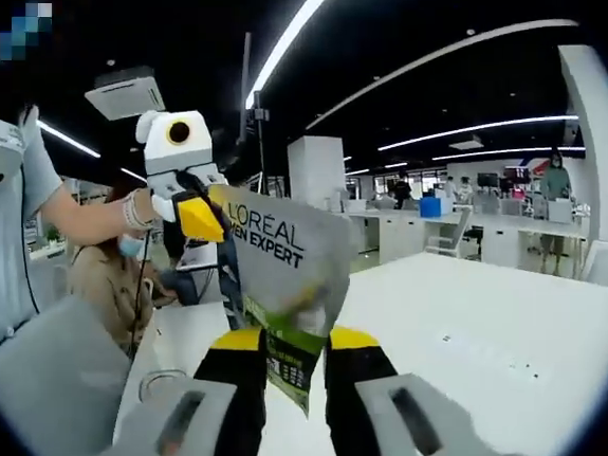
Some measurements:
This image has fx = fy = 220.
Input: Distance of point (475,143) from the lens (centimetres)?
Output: 370.5 centimetres
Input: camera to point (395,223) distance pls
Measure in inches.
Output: 106.3 inches
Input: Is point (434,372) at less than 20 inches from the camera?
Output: Yes
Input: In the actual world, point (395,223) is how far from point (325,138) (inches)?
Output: 108.8 inches
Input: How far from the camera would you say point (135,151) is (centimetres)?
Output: 356.7 centimetres
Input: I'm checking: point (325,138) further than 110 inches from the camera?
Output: Yes
